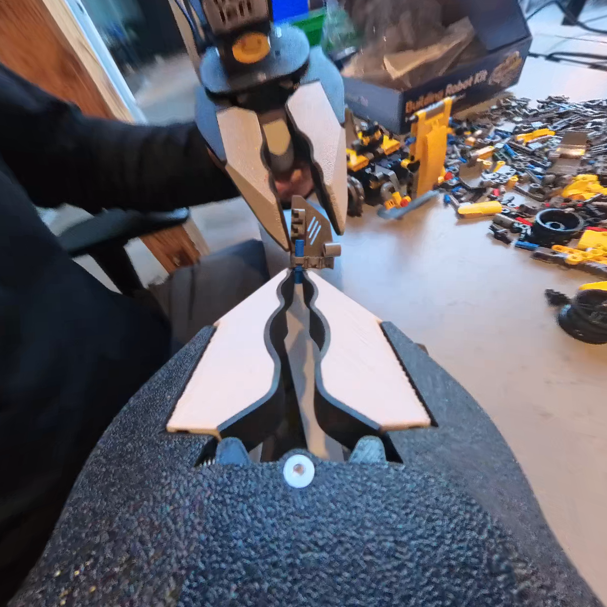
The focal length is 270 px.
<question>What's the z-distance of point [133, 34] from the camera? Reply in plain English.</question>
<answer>The camera is 4629 mm from point [133, 34].</answer>
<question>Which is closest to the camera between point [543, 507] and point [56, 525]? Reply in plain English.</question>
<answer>The nearer one is point [543, 507].</answer>
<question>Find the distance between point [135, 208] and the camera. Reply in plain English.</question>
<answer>I'd estimate 367 mm.</answer>
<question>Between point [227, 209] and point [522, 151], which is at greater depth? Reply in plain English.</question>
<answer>The more distant is point [227, 209].</answer>
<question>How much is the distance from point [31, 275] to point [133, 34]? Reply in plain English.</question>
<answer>7002 mm</answer>
